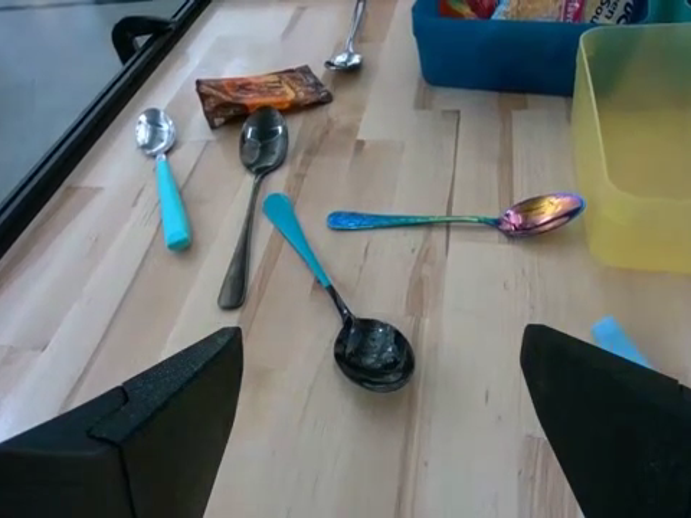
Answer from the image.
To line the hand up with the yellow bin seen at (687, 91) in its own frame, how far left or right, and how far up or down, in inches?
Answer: right by 10.5 in and up by 2.3 in
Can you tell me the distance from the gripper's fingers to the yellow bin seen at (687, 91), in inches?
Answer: 15.9 in
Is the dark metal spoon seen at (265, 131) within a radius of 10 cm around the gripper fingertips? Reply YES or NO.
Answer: NO
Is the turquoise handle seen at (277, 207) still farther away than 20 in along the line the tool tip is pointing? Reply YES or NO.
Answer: NO
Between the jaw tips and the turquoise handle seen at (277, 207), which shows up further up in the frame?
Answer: the turquoise handle seen at (277, 207)
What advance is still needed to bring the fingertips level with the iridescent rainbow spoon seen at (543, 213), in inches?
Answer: 8.1 in
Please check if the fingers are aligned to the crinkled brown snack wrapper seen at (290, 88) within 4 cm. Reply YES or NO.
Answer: NO
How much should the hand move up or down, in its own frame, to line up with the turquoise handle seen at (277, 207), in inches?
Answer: down by 1.1 in
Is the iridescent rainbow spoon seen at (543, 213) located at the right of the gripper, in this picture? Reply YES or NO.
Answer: YES
